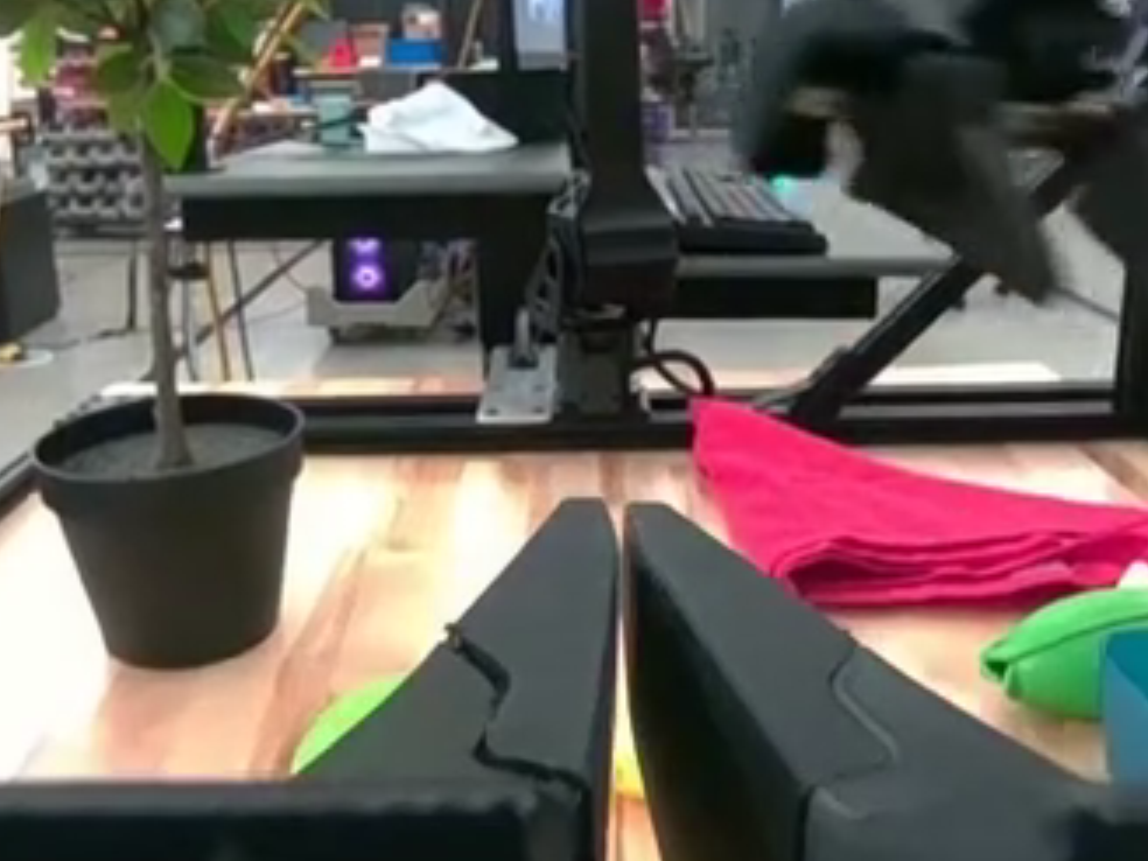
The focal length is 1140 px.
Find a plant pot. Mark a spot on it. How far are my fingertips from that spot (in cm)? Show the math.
Where the fingertips would meet: pixel (619, 548), depth ~ 11.0 cm
Plant pot: pixel (173, 533), depth ~ 49.0 cm
Ahead = object depth - fingertip depth = 49.0 - 11.0 = 38.0 cm
Right of the fingertips ~ -15.7 cm
Down from the fingertips ~ 6.0 cm
Distance = sqrt(ahead**2 + right**2 + down**2) = sqrt(38.0**2 + (-15.7)**2 + 6.0**2) = 41.6 cm
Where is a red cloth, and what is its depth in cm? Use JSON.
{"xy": [873, 533], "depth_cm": 57.7}
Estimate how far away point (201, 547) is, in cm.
49.7
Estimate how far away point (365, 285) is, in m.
3.570
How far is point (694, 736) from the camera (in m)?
0.077
